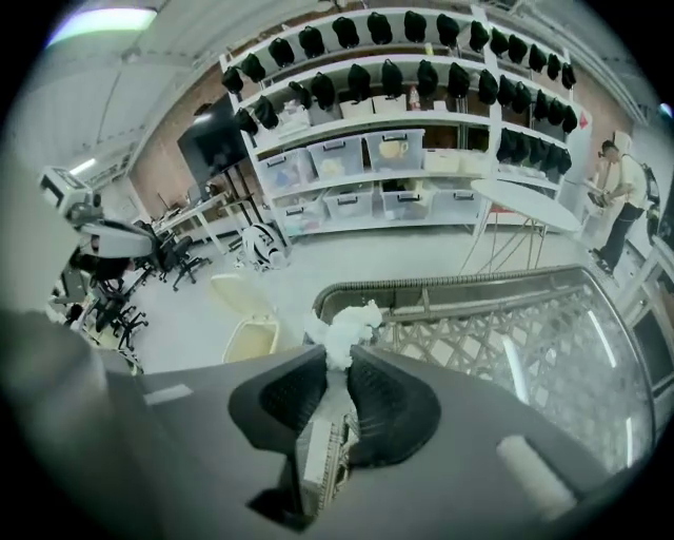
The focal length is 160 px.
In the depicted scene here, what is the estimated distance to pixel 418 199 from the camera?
1085 millimetres

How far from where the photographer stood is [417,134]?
2.694 ft

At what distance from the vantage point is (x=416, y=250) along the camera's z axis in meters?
1.279

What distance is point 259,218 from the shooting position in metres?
2.006

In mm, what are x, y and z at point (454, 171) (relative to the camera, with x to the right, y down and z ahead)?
(824, -693, 885)

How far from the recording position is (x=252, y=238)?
1.320m

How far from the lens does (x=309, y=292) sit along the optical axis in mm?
1194

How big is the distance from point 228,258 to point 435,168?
8.205 feet

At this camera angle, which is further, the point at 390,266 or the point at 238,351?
the point at 390,266

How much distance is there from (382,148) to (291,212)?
0.913 metres

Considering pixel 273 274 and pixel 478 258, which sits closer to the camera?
pixel 478 258

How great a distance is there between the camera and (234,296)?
1.565 ft

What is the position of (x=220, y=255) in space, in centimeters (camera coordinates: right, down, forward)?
(-178.5, -18.8, 206.7)

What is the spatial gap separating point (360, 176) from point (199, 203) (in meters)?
2.246

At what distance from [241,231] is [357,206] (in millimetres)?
2098

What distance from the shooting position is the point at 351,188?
139.9cm

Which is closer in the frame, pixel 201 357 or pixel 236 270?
pixel 201 357

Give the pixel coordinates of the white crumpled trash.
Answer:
(343, 329)
